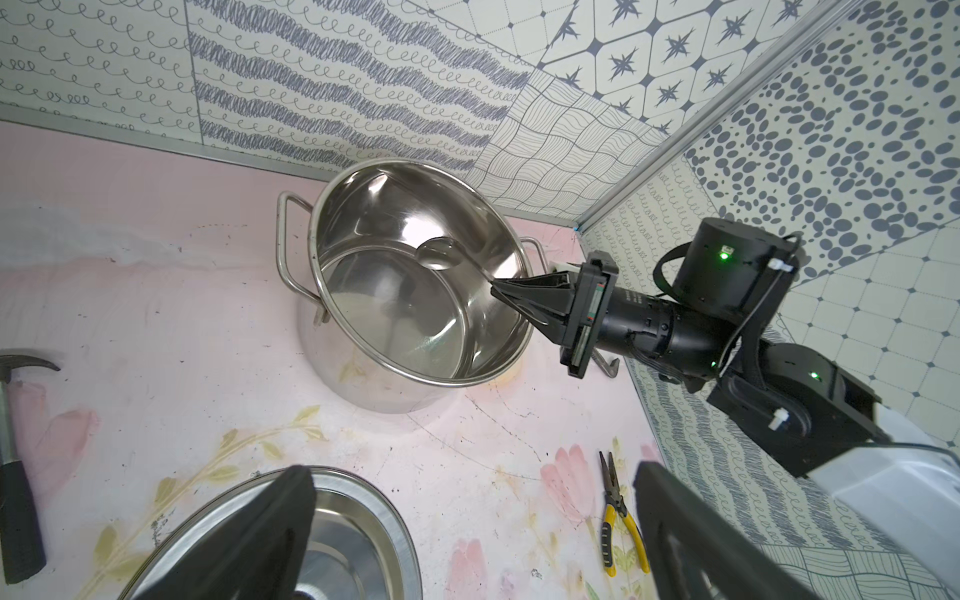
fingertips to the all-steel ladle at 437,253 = 44 cm
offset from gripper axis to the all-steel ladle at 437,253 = 6 cm left and 10 cm down
